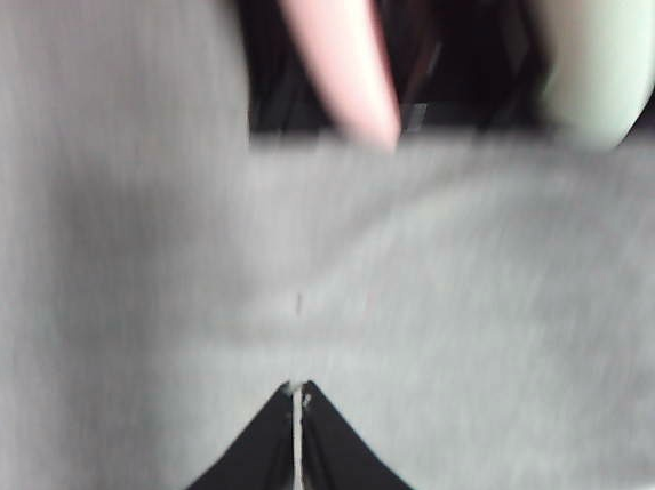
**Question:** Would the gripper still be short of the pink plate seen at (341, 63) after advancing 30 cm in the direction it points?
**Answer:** no

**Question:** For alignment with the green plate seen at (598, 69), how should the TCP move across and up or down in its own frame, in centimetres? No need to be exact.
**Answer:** Go 14 cm right and 8 cm up.

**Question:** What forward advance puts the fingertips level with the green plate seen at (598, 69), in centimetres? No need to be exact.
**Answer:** Approximately 16 cm.

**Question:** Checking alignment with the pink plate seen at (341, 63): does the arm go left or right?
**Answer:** Confirmed: right.

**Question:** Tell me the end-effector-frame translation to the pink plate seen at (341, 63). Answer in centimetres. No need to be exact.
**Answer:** Go 2 cm right, 8 cm up and 12 cm forward.

